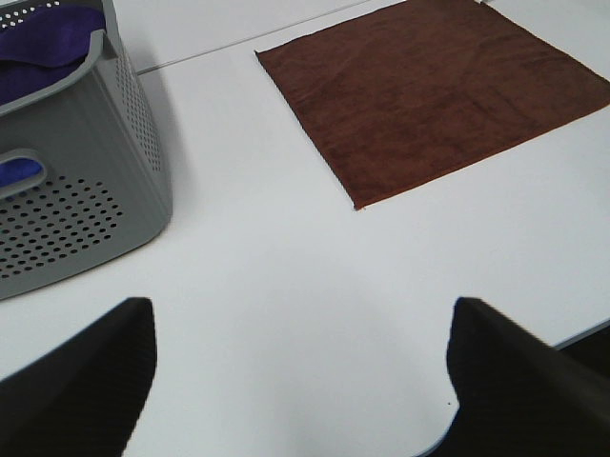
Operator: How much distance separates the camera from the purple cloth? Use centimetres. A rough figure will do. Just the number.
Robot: 51
